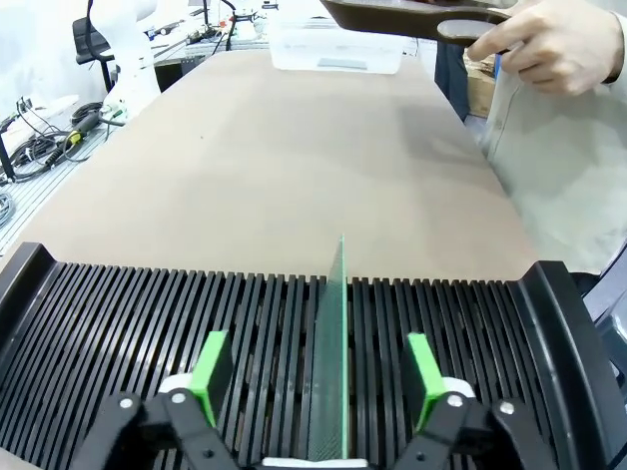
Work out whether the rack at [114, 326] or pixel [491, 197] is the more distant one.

Pixel [491, 197].

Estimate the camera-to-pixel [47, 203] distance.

39.1 centimetres.

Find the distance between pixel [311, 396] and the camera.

19.6 centimetres.

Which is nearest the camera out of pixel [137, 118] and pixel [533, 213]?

Pixel [533, 213].

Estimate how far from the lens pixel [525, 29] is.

21.0 centimetres.

